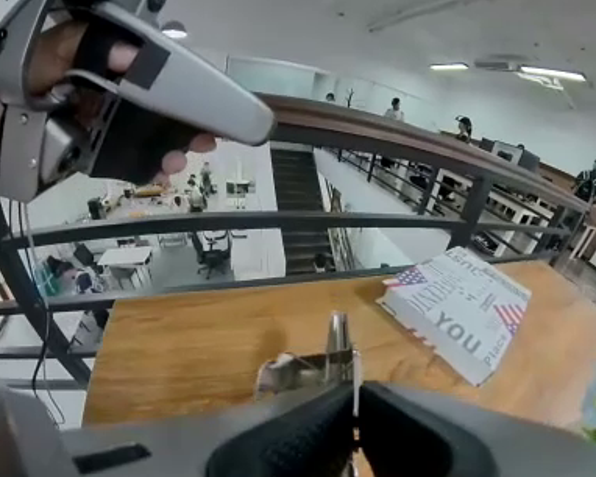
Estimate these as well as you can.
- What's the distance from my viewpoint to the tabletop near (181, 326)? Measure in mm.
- That's 242 mm.
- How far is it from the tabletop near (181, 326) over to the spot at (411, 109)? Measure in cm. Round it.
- About 637 cm apart.
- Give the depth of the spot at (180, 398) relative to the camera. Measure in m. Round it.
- The depth is 0.18 m.
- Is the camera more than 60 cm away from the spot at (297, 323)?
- No.
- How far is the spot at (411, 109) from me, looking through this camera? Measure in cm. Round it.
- Its depth is about 495 cm.
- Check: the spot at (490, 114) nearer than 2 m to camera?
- No.
